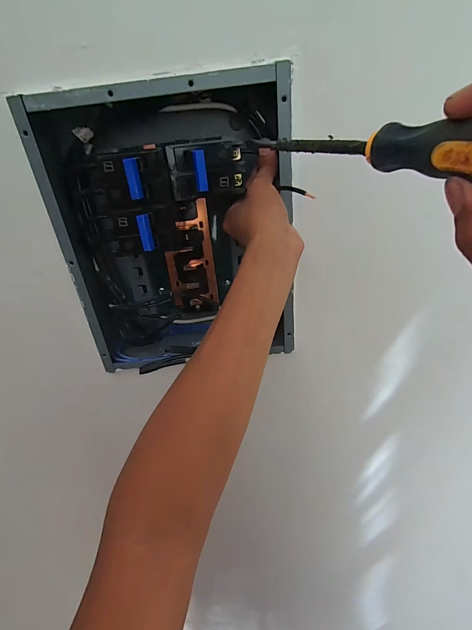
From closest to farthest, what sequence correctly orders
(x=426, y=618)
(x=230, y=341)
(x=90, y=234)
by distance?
(x=230, y=341) < (x=90, y=234) < (x=426, y=618)

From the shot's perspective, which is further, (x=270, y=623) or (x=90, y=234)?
(x=270, y=623)

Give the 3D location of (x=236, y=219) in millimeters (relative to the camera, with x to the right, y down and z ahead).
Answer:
(0, -97, 311)

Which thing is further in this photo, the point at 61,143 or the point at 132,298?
the point at 132,298

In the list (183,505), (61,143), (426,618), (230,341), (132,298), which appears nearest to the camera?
(183,505)

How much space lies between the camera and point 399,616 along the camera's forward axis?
1.256m

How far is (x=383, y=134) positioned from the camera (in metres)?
0.159

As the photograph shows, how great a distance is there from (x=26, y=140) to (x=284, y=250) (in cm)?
25.9

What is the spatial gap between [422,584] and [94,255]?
1689 millimetres

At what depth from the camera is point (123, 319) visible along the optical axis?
1.423 feet

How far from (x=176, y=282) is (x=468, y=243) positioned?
343 mm

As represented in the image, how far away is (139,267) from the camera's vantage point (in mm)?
405

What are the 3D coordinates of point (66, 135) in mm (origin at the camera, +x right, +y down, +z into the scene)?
(-176, -187, 318)

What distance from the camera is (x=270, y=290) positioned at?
0.880 ft

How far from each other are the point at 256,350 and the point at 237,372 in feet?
0.094

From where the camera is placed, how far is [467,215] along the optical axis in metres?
0.131

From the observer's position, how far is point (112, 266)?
398 millimetres

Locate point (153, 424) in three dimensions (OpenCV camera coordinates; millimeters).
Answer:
(-63, 84, 235)

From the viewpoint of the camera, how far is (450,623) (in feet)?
3.804

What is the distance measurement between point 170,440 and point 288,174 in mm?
267

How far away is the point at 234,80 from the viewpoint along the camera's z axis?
271 mm

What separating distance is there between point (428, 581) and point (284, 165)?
1.652 metres

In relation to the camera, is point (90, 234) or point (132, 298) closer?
point (90, 234)
